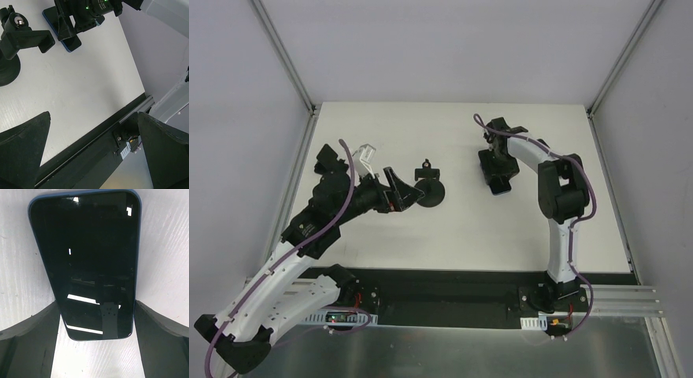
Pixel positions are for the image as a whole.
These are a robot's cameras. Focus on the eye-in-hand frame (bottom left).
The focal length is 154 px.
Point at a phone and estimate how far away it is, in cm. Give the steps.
Location: (86, 248)
Endpoints: (44, 267), (137, 262)
Span in the image = √((137 − 44)² + (267 − 262)²) = 93 px
Actual span ≈ 7.1 cm
Distance from the camera = focal length × actual span ÷ span in the image = 154 × 7.1 ÷ 93 = 11.8 cm
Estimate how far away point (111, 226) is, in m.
0.100
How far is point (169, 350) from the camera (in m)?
0.072
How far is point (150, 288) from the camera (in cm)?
14.6
